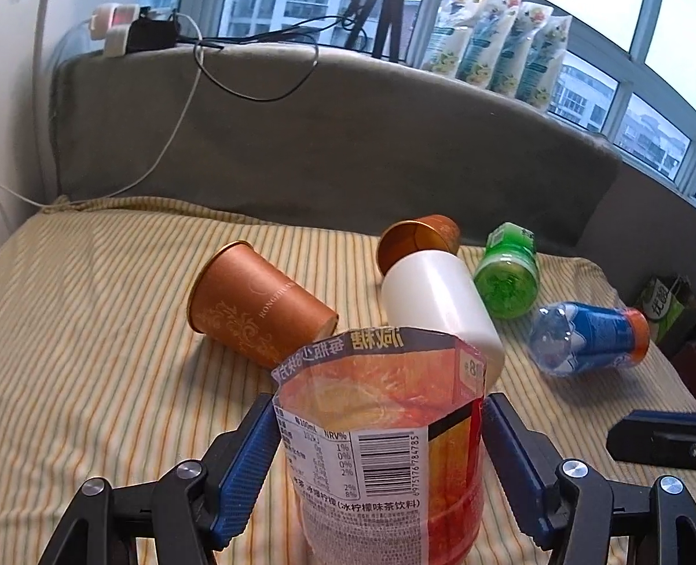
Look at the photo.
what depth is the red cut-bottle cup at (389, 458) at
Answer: ~85 mm
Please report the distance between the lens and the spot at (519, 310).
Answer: ~305 mm
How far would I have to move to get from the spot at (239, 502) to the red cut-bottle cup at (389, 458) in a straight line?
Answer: ~41 mm
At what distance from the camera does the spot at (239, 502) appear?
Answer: ~74 mm
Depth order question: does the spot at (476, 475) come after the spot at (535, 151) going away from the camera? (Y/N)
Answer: N
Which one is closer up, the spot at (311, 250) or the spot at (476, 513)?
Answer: The spot at (476, 513)
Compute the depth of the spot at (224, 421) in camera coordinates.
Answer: ~196 mm
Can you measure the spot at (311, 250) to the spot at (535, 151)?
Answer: ~331 mm
